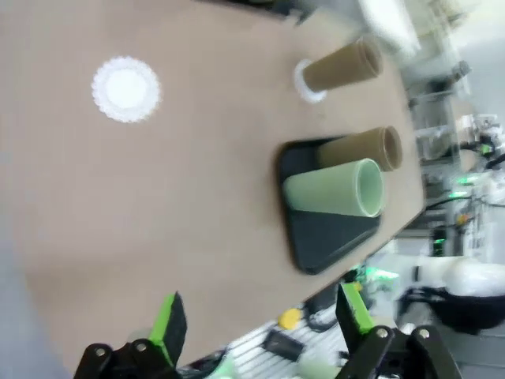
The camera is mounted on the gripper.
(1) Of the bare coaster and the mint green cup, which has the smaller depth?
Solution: bare coaster
